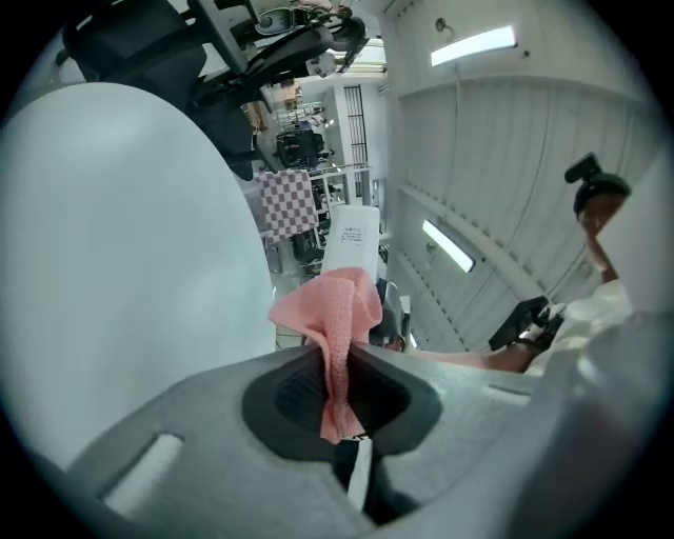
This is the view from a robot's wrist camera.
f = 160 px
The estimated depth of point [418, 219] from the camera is 3.15 m.
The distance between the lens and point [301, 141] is 2.39 m.
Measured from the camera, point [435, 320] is 3.12 m away.
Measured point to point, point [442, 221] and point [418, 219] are 0.73 m apart.
